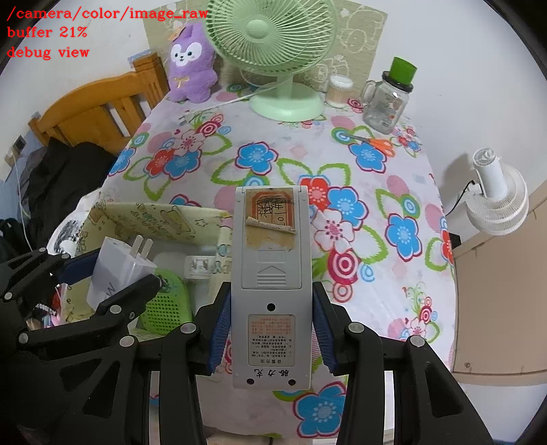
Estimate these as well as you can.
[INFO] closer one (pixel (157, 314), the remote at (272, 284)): remote at (272, 284)
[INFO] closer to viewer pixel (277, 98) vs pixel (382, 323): pixel (382, 323)
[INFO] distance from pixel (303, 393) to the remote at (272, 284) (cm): 21.0
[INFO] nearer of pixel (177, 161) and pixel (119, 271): pixel (119, 271)
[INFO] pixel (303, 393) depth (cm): 21.2
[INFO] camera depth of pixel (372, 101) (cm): 36.0
